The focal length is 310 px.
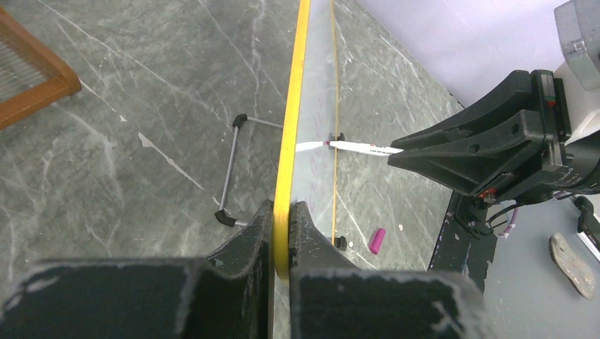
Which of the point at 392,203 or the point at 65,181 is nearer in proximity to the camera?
the point at 65,181

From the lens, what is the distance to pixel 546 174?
8.02 inches

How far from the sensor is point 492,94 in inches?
9.20

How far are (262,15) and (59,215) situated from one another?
43.2 centimetres

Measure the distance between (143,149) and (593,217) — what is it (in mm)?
1026

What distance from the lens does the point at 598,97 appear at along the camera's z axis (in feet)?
0.57

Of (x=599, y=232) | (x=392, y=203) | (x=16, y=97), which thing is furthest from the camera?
(x=599, y=232)

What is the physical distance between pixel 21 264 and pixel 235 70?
0.33 meters

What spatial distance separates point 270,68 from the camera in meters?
0.49

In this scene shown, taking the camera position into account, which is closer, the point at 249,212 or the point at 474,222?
the point at 249,212

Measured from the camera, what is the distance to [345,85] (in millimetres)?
562

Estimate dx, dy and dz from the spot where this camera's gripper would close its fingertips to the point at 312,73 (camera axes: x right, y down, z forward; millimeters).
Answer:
(14, -80, 44)

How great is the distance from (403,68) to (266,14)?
1.080 feet

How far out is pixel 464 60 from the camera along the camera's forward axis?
73.2 centimetres

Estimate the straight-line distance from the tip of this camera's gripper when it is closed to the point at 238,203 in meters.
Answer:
0.23

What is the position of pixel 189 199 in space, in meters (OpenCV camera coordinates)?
(-0.125, 0.032, 0.347)

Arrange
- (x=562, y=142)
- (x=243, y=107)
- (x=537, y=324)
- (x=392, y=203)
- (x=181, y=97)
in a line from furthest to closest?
(x=537, y=324) → (x=392, y=203) → (x=243, y=107) → (x=181, y=97) → (x=562, y=142)

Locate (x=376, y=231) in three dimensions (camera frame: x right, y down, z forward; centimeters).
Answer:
(11.7, 9.0, 46.0)

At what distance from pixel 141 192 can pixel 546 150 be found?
0.36 meters

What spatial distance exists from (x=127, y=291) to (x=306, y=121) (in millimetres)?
146

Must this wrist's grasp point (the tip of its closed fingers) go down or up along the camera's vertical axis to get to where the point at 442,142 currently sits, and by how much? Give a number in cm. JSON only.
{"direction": "up", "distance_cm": 4.3}

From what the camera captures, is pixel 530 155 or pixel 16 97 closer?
pixel 530 155

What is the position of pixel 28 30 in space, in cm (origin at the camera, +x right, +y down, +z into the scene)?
(-30.6, -16.0, 34.2)

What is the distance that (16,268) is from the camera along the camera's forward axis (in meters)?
0.26

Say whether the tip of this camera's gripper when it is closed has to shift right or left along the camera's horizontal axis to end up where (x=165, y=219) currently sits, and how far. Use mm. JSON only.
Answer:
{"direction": "left", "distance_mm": 137}

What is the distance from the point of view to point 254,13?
0.52 meters

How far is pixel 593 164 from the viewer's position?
215mm
